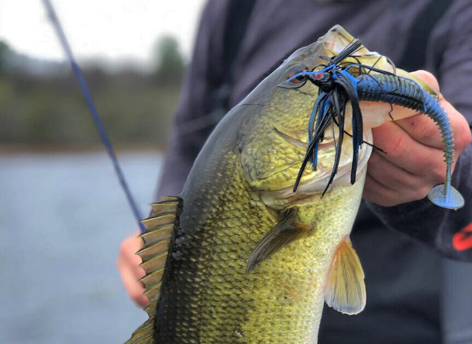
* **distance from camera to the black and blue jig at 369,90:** 0.506 m
